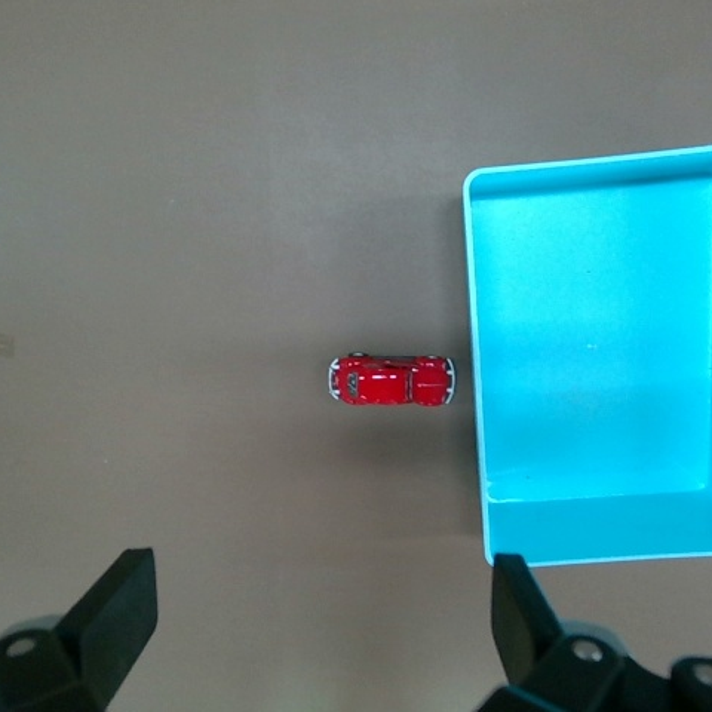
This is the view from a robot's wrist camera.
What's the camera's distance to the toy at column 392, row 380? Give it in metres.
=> 0.509 m.
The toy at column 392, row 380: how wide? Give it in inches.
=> 1.7 in.
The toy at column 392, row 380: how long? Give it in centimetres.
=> 11.4 cm.
